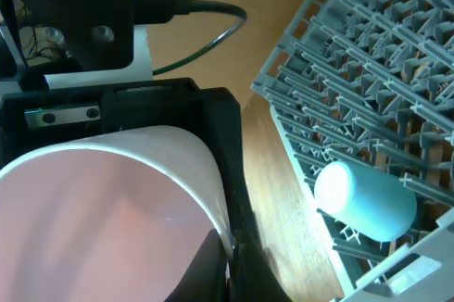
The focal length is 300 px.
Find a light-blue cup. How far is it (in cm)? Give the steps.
Location: (362, 195)
Endpoints: (351, 227), (380, 171)
Span in pixels = √((380 − 351)² + (227 − 171)²) = 63 px
Real span ≈ 6.5 cm
Depth = focal length × real span ÷ span in pixels = 300 × 6.5 ÷ 63 = 31.0 cm
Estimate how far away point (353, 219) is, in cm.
30.3
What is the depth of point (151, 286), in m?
0.13
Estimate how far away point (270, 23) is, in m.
0.79
